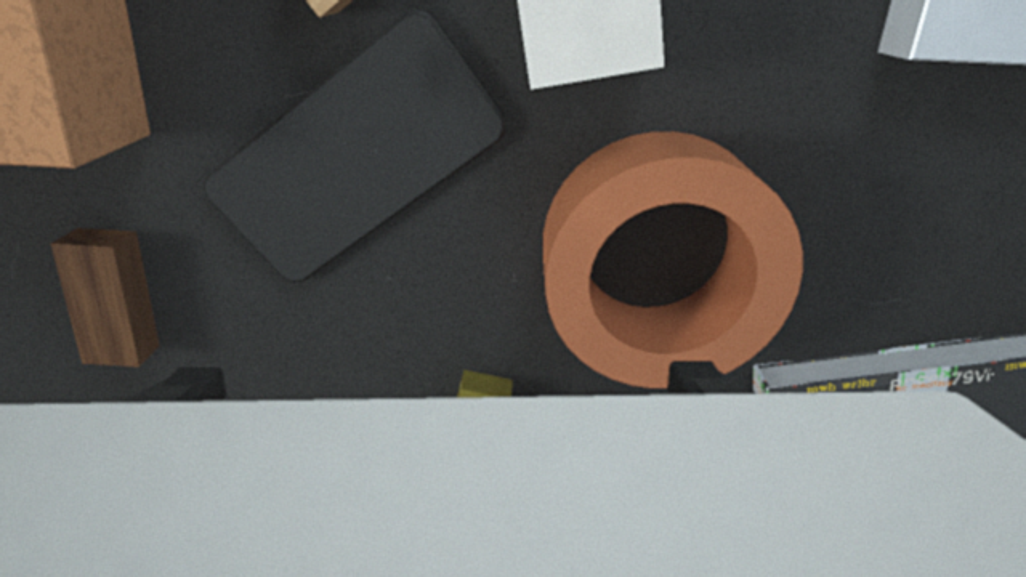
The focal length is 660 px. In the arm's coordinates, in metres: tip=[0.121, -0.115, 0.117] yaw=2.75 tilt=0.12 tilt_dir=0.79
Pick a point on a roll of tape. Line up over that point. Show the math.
Roll of tape: at (693, 321)
Where the gripper would land: (490, 151)
Gap right in the image ~ 0.104 m
Gap up in the image ~ -0.081 m
Image right, in the arm's axes = (cos(yaw), sin(yaw)) = (cos(2.75), sin(2.75)) = (-0.924, 0.382)
Image up, in the arm's axes = (-sin(yaw), cos(yaw)) = (-0.382, -0.924)
Move = gap right * image right + gap up * image up = 0.104 * (-0.924, 0.382) + (-0.081) * (-0.382, -0.924) = (-0.065, 0.115) m
Goal = tip + move = (0.121, -0.115) + (-0.065, 0.115) = (0.056, 0.000) m
Length of the move = sqrt((-0.065)**2 + 0.115**2) = 0.132 m
Lined up before moving (within 0.02 m)? 0.132 >= 0.02, so no
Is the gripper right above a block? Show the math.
Block: at (106, 295)
Where the gripper would land: (490, 151)
Gap right in the image ~ -0.196 m
Gap up in the image ~ -0.071 m
Image right, in the arm's axes = (cos(yaw), sin(yaw)) = (cos(2.75), sin(2.75)) = (-0.924, 0.382)
Image up, in the arm's axes = (-sin(yaw), cos(yaw)) = (-0.382, -0.924)
Move = gap right * image right + gap up * image up = -0.196 * (-0.924, 0.382) + (-0.071) * (-0.382, -0.924) = (0.208, -0.009) m
Goal = tip + move = (0.121, -0.115) + (0.208, -0.009) = (0.329, -0.124) m
Length of the move = sqrt(0.208**2 + (-0.009)**2) = 0.208 m
Lined up (within 0.02 m)? 0.208 >= 0.02, so no
